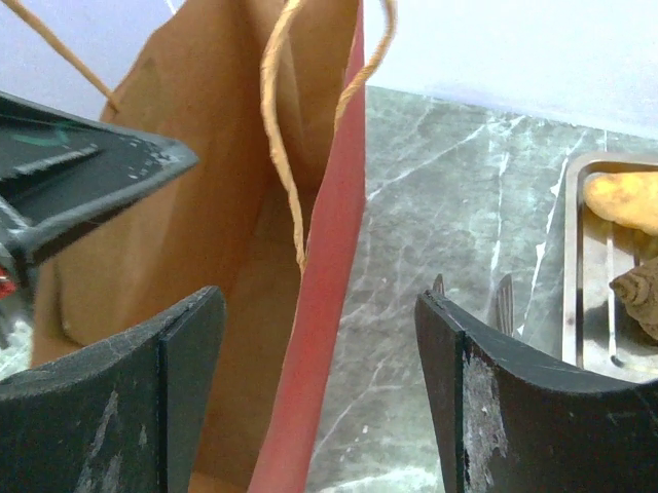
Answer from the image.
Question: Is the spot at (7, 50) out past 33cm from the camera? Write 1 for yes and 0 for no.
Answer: 1

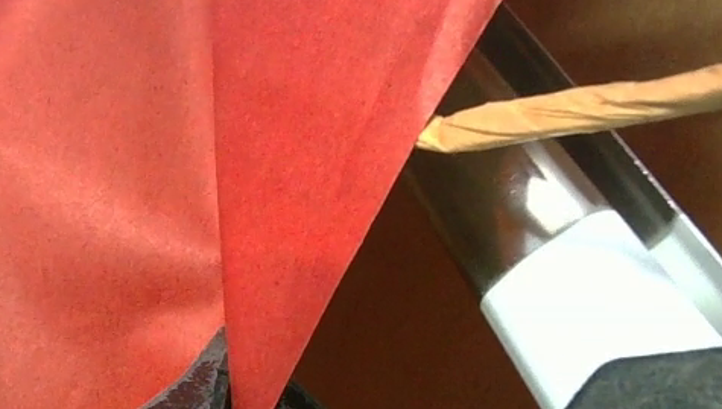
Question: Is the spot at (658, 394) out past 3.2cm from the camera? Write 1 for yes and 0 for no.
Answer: 1

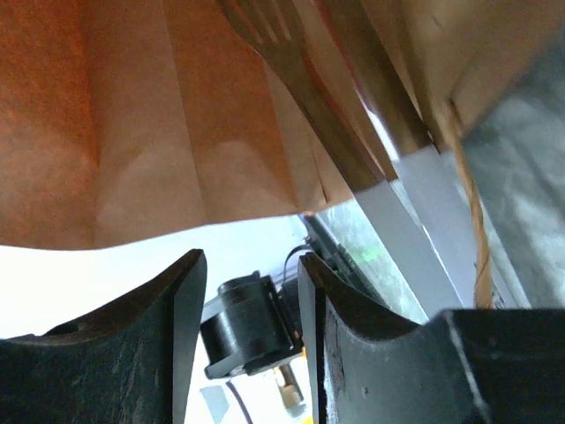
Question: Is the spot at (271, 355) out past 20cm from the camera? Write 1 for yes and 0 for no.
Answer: 1

